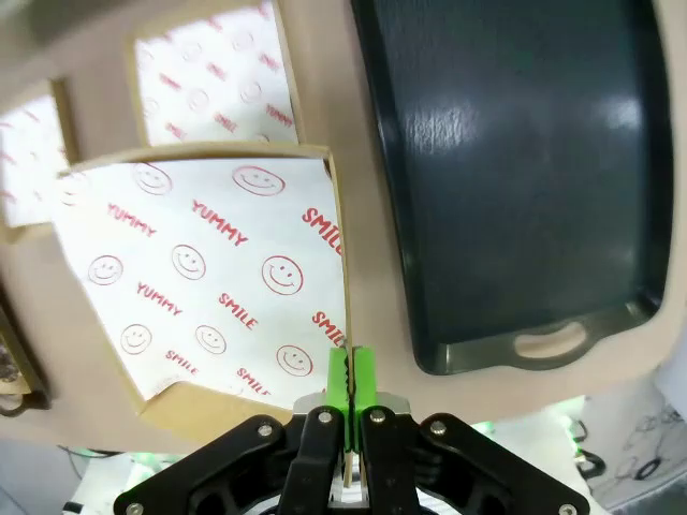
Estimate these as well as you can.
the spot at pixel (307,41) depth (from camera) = 27.0 centimeters
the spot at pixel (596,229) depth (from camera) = 32.0 centimeters
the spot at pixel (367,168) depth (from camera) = 30.8 centimeters
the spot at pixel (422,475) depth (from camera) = 9.6 centimeters
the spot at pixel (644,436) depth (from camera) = 165.2 centimeters
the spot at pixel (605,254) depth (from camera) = 33.0 centimeters
